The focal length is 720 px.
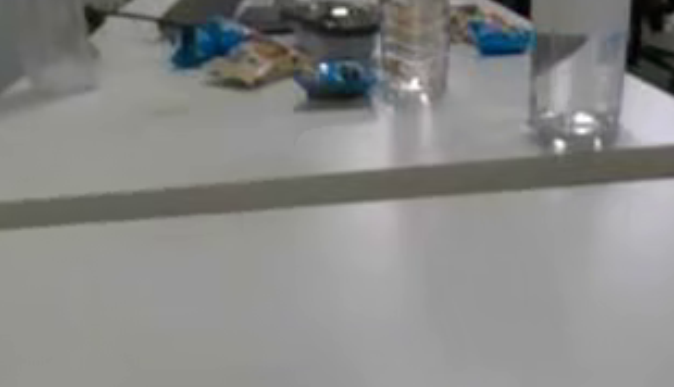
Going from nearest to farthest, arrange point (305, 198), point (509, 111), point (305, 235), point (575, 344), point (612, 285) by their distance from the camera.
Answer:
1. point (575, 344)
2. point (612, 285)
3. point (305, 235)
4. point (305, 198)
5. point (509, 111)

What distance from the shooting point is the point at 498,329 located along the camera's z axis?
28.6 cm

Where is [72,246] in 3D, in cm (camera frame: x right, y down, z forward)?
(-13.6, 2.9, 39.3)

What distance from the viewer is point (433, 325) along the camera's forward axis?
29.5cm

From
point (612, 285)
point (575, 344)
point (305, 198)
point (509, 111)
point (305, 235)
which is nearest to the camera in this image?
point (575, 344)

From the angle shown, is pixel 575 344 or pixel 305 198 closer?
pixel 575 344

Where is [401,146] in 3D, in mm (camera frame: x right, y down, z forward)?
(46, -31, 503)

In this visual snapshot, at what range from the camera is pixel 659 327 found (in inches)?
10.88

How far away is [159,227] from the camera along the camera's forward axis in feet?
1.338

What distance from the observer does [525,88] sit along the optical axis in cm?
63.4

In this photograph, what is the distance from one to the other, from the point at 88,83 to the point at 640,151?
508mm

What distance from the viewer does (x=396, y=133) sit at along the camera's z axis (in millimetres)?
530

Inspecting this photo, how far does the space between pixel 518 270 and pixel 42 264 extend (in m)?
0.236

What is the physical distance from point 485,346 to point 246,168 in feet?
0.832

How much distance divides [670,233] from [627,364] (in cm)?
12.2

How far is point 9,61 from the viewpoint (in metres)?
2.526

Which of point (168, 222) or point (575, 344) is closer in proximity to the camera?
point (575, 344)

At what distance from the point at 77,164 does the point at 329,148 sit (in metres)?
0.173

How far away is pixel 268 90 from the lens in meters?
0.675

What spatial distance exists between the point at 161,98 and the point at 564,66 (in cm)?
36.2

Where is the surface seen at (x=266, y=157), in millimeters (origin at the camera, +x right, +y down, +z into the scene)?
(-46, -23, 505)

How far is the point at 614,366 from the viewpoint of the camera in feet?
0.843

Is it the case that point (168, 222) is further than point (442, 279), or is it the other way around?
point (168, 222)
